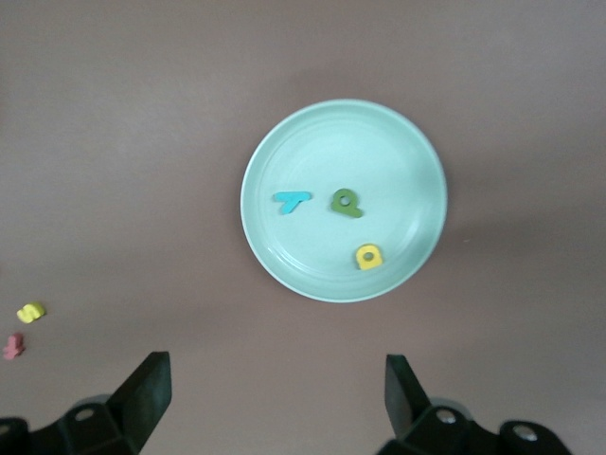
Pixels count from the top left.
[INFO] the pale mint-green round plate at (x=354, y=144) real width: 198 mm
